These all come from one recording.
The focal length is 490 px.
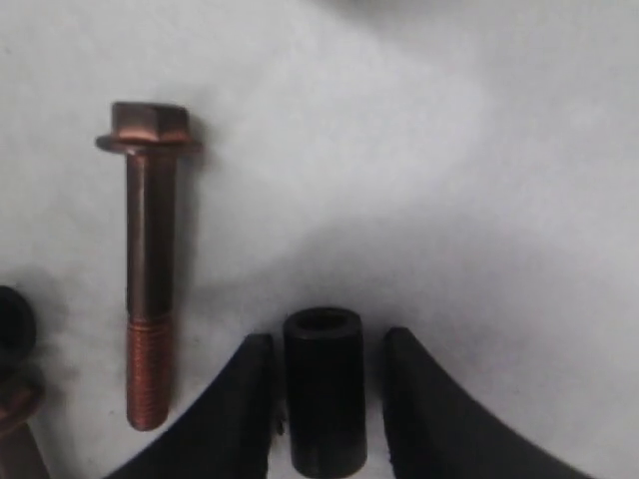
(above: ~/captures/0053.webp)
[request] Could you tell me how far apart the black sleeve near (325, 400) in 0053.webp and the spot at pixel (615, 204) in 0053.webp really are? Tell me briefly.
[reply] Somewhere around 3.0 in.
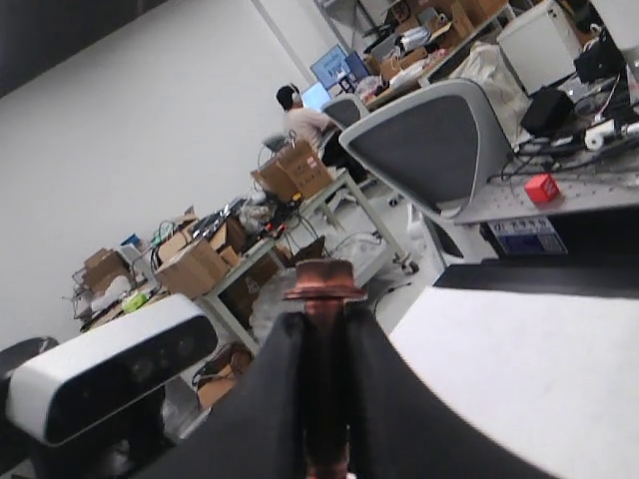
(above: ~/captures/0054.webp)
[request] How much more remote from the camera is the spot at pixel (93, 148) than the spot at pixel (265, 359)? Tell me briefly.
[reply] The gap is 167.6 in.
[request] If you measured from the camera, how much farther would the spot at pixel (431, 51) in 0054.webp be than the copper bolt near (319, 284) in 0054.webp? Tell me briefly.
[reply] 157.7 in.
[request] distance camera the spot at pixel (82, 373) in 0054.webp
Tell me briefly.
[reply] That's 6.8 in.
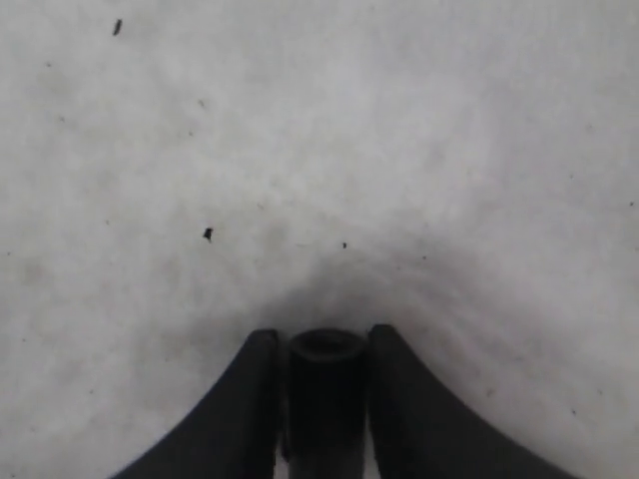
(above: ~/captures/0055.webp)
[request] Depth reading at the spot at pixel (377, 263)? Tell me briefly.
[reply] Looks like 4.5 in.
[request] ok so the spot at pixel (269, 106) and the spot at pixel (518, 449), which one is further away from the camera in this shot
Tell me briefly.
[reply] The spot at pixel (269, 106) is deeper.
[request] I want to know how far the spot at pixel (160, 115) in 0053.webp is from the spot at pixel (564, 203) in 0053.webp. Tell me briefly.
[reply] Somewhere around 3.5 in.
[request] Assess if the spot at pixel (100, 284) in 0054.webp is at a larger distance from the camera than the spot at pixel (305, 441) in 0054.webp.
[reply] Yes.
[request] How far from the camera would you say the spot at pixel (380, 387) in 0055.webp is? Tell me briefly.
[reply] Depth: 3.9 in.
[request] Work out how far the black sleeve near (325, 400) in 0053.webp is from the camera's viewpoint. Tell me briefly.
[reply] About 4.0 in from the camera.
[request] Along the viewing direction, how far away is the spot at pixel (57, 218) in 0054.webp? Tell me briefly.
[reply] Somewhere near 166.5 in.
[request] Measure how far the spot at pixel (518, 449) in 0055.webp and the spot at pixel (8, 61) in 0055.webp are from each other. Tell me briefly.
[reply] It's about 4.8 in.
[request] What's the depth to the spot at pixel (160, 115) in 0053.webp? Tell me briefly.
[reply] It's roughly 3.7 in from the lens.
